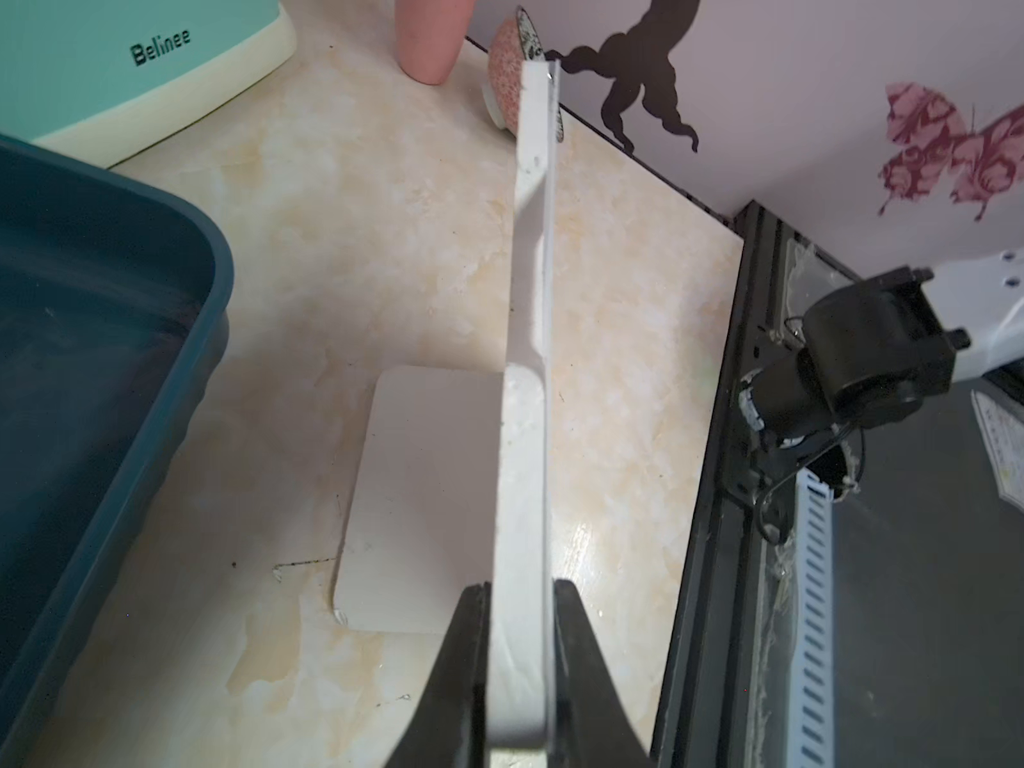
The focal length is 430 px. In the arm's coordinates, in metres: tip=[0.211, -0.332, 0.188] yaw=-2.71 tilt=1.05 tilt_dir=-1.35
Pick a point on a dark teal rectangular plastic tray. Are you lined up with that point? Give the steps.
Dark teal rectangular plastic tray: at (66, 276)
Going straight down, the gripper lands at: (407, 633)
Error right in the picture ≈ -0.219 m
Error up in the picture ≈ 0.169 m
Picture right, in the arm's axes = (cos(yaw), sin(yaw)) = (cos(-2.71), sin(-2.71)) = (-0.908, -0.418)
Picture up, in the arm's axes = (-sin(yaw), cos(yaw)) = (0.418, -0.908)
Move = error right × picture right + error up × picture up = -0.219 × (-0.908, -0.418) + 0.169 × (0.418, -0.908) = (0.269, -0.062) m
Goal = tip + move = (0.211, -0.332) + (0.269, -0.062) = (0.480, -0.394) m
Distance to move = √(0.269² + (-0.062)²) = 0.276 m
Lined up (within 0.02 m)? 0.276 ≥ 0.02, so no
